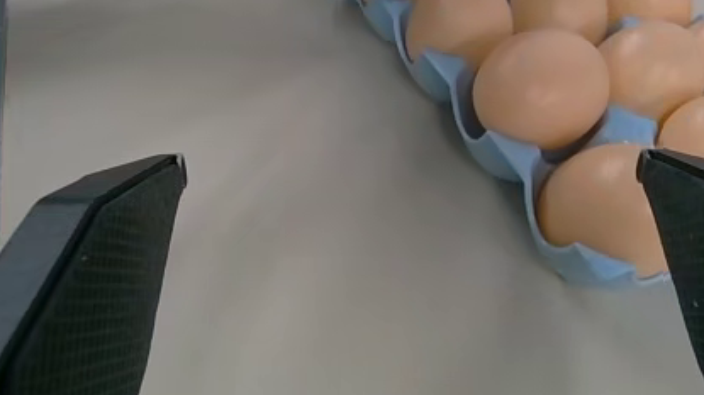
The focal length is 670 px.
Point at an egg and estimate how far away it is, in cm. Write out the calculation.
Position in the image: (540, 87)
Edges: (482, 64), (605, 108)
Span in the image = √((605 - 482)² + (108 - 64)²) = 131 px
Actual span ≈ 4.3 cm
Depth = focal length × actual span / span in the image = 670 × 4.3 / 131 = 22.0 cm
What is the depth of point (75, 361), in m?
0.066
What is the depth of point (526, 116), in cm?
21.0
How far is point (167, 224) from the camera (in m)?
0.096
